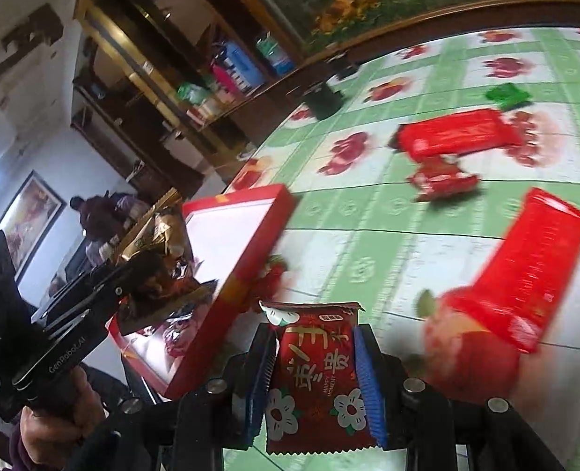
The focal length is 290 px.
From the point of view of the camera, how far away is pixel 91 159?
150.86 inches

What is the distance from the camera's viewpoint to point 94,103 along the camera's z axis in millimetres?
2869

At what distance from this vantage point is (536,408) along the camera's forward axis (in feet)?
0.263

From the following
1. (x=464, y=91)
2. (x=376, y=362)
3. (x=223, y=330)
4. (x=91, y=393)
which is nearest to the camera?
(x=376, y=362)

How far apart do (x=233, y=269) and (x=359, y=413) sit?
0.204 m

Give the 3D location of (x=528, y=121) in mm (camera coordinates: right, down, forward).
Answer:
(229, -119, 193)

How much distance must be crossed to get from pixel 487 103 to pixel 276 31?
1.423 meters

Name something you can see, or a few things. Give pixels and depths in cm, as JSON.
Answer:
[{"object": "red sachet", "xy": [317, 380], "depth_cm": 9.5}]

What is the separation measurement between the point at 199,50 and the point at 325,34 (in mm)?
1242

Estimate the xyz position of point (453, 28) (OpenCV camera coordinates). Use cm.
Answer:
(64.4, -88.4, 81.8)

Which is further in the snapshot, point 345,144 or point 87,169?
point 87,169

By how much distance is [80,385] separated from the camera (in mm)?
163

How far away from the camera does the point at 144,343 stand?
0.340 m

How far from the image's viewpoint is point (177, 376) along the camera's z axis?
0.222 meters

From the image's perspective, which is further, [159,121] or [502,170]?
[159,121]

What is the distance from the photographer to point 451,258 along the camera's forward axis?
0.561 feet

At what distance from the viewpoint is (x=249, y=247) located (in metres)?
0.289

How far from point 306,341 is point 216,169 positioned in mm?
2657
